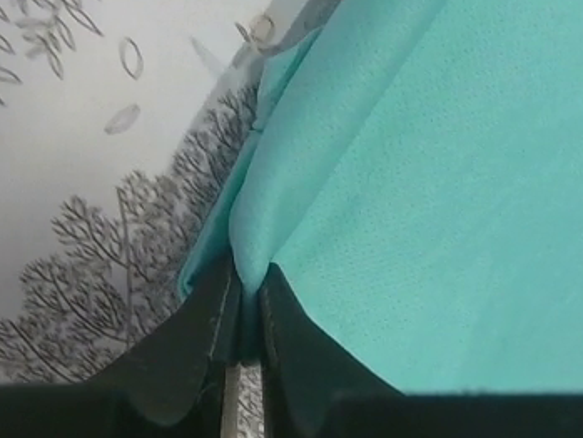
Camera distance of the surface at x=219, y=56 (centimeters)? It's 13.5 cm away.
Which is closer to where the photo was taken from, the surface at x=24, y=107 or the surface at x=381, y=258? Closer: the surface at x=24, y=107
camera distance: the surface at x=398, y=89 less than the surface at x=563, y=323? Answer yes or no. Yes
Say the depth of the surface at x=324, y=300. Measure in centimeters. The camera is 14.8 cm from the surface at x=324, y=300.
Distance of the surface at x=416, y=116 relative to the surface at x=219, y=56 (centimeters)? Roughly 4.5 cm.
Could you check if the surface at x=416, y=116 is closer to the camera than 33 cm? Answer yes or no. Yes
